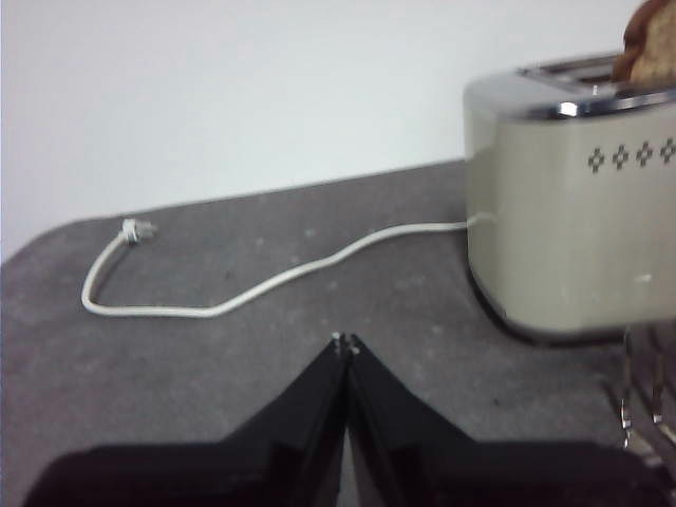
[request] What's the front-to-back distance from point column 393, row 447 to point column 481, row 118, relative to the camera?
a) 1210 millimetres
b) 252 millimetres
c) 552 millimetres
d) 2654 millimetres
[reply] b) 252 millimetres
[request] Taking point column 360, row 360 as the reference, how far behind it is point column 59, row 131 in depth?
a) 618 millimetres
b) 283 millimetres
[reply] a) 618 millimetres
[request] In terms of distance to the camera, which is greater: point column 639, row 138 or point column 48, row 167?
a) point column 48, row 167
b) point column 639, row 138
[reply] a) point column 48, row 167
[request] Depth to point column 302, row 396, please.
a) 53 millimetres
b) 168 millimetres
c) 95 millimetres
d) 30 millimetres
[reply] c) 95 millimetres
